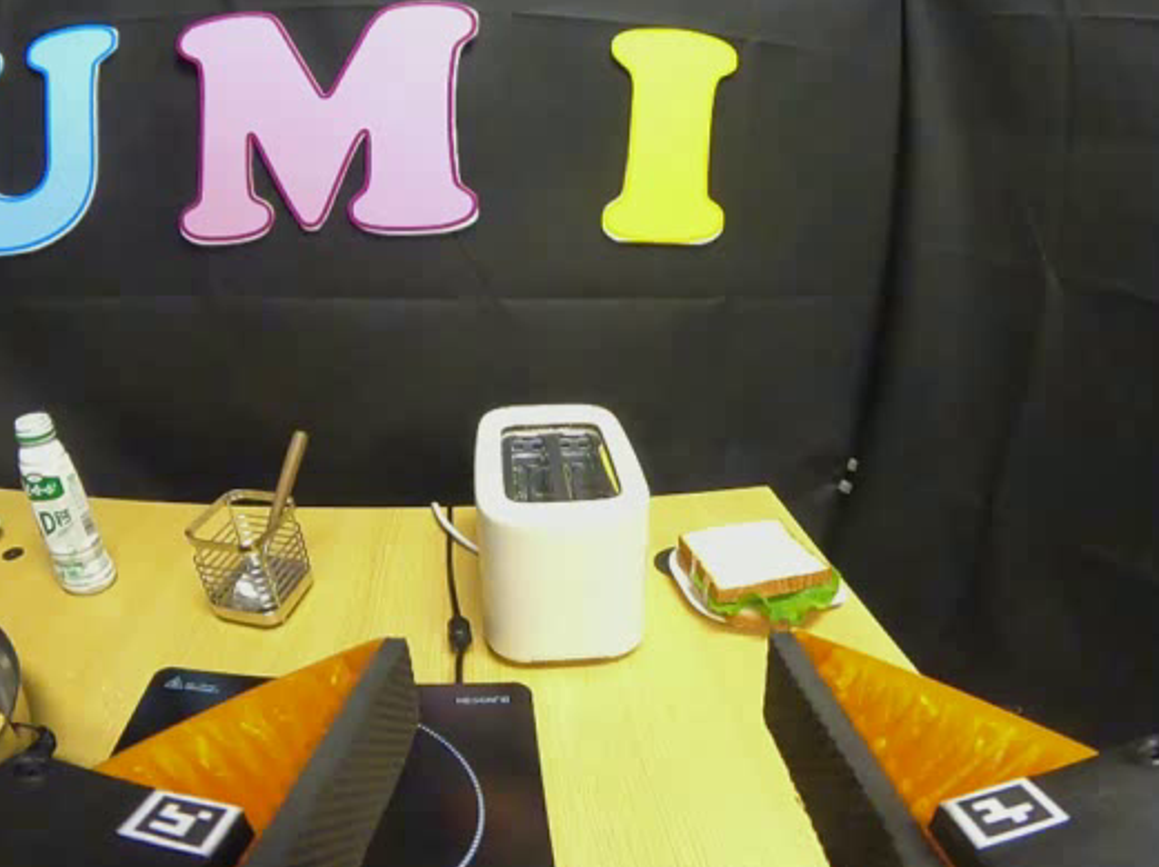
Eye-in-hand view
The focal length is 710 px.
The toaster at x=557, y=472 has a width of 12.2 centimetres.
The sandwich at x=746, y=561 is at a depth of 59.5 centimetres.
The toaster at x=557, y=472 lies at roughly 58.9 centimetres from the camera.
